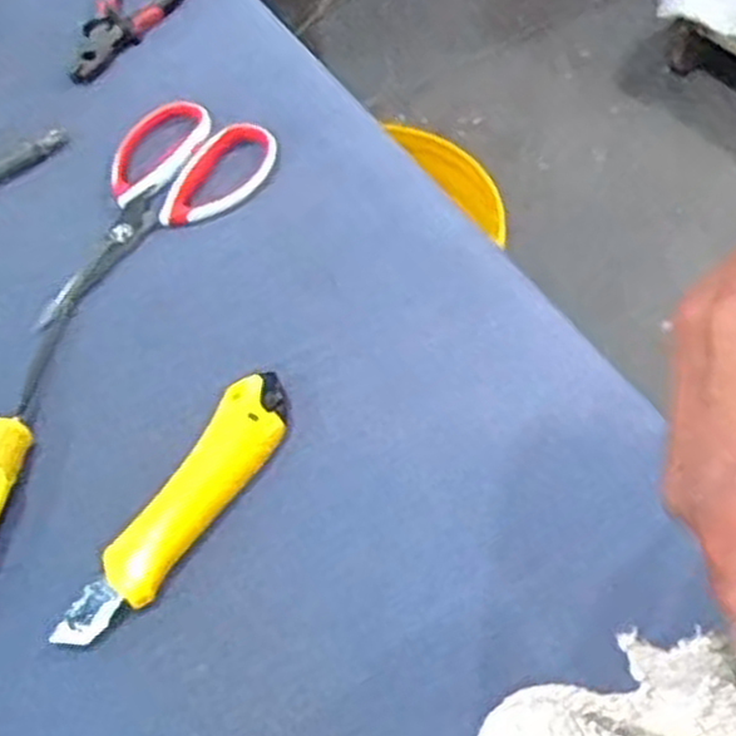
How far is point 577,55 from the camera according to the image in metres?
1.856

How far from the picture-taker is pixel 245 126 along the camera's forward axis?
2.184 ft

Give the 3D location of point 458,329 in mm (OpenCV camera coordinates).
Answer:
(51, -22, 570)

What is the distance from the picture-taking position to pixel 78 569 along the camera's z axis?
1.598 ft

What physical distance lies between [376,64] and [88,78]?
1284 mm

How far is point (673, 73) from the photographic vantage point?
71.11 inches

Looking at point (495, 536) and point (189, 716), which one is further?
point (495, 536)

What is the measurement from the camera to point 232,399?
526 millimetres

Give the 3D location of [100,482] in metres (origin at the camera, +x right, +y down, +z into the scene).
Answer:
(-0.137, 0.058, 0.514)

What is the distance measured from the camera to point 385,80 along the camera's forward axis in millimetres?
1852

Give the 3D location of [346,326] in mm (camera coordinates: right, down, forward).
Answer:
(-12, -23, 571)

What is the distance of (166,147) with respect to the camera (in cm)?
65.2

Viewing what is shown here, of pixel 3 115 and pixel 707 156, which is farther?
pixel 707 156

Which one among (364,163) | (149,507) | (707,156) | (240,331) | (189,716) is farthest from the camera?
(707,156)

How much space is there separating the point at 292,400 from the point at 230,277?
9.9 centimetres

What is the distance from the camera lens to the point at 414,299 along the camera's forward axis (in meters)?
0.582

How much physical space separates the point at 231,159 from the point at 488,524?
29.5cm

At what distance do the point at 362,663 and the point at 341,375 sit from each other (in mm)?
160

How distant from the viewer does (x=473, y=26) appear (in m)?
2.136

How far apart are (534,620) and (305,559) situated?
11.3cm

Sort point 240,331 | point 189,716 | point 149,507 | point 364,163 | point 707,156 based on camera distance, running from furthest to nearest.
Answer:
point 707,156 → point 364,163 → point 240,331 → point 149,507 → point 189,716

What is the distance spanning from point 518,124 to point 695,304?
5.175ft
